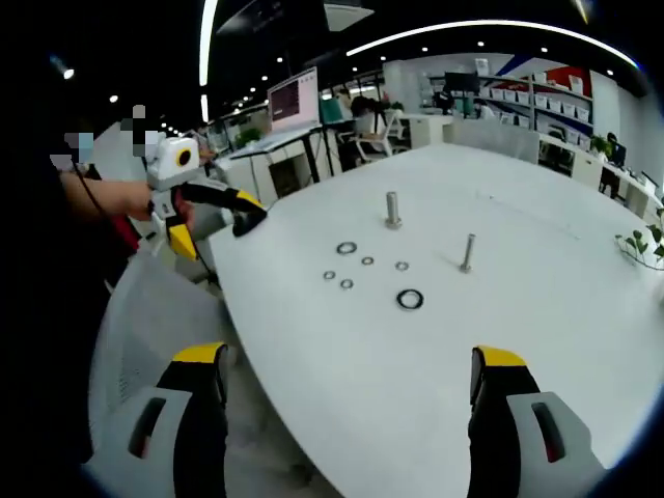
What's the 3D distance point column 317, row 154 to point column 223, row 259?
Answer:
2038 mm
What's the 3D distance point column 232, row 101 to point column 504, row 239?
Answer:
4763 mm
What's the 3D distance point column 410, row 128 to point column 400, row 386?
Answer:
3389 mm
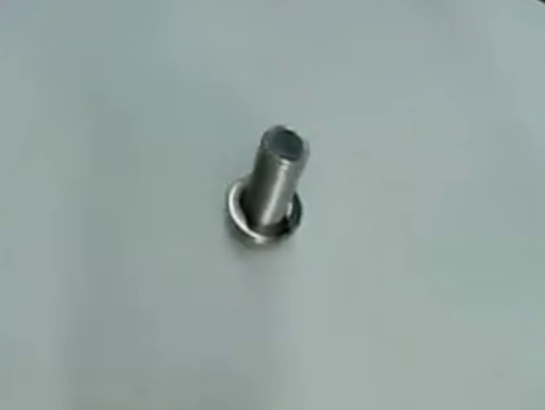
What's the 3D distance point column 520, row 315 to point column 58, row 231?
Answer:
270 mm
What's the 3D distance point column 44, row 263 to point column 502, row 393?
Answer:
257 mm
What's the 3D distance point column 480, row 213 to point column 148, row 327?
Answer:
214 mm
